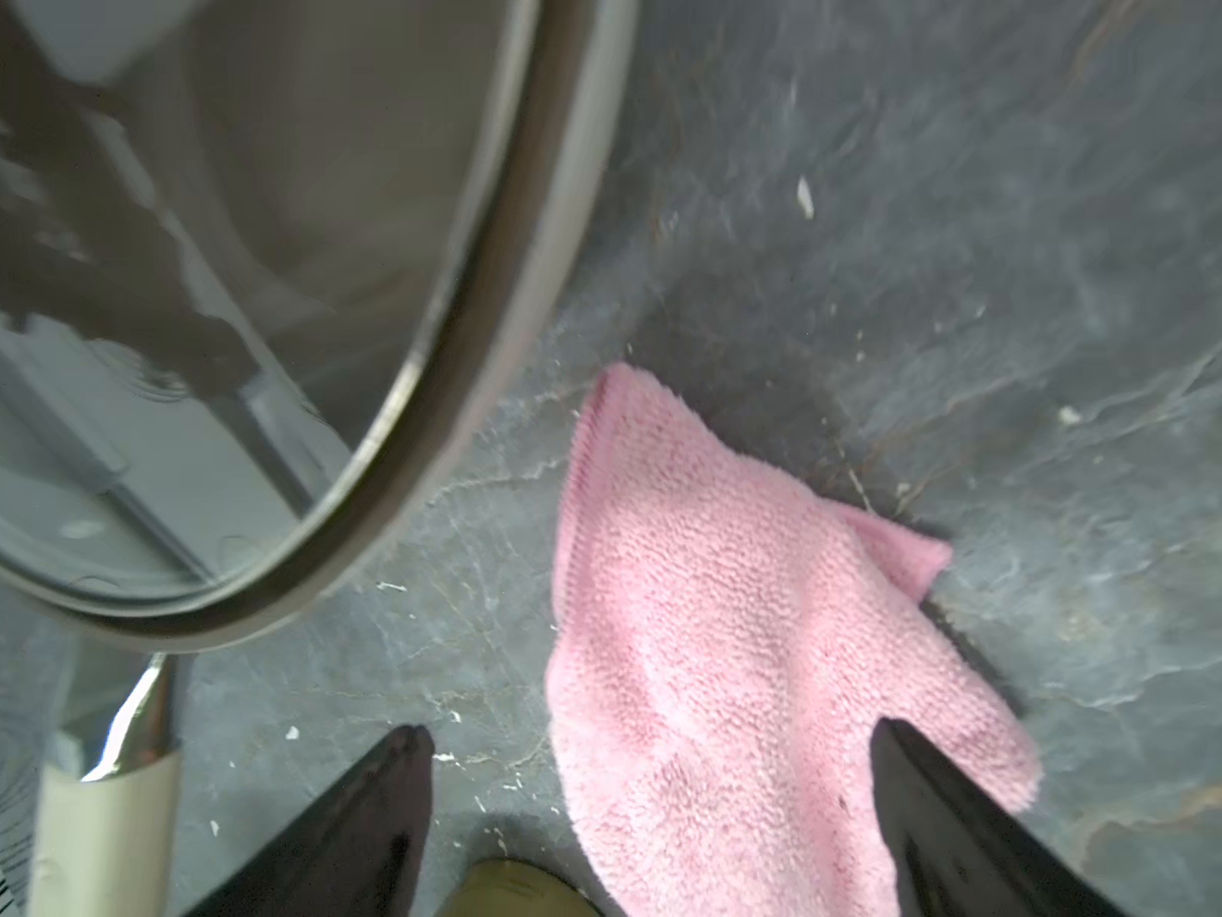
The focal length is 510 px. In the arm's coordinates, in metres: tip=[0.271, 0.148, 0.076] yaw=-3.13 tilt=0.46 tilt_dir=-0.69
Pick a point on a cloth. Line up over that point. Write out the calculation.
Cloth: at (727, 595)
Going straight down, the gripper lands at: (709, 644)
Error right in the picture ≈ 0.003 m
Error up in the picture ≈ 0.012 m
Picture right, in the arm's axes = (cos(yaw), sin(yaw)) = (cos(-3.13), sin(-3.13)) = (-1.000, -0.012)
Picture up, in the arm's axes = (-sin(yaw), cos(yaw)) = (0.012, -1.000)
Move = error right × picture right + error up × picture up = 0.003 × (-1.000, -0.012) + 0.012 × (0.012, -1.000) = (-0.003, -0.012) m
Target = tip + move = (0.271, 0.148) + (-0.003, -0.012) = (0.268, 0.136) m
Length of the move = √((-0.003)² + (-0.012)²) = 0.012 m
Lined up already (within 0.02 m)? 0.012 < 0.02, so yes
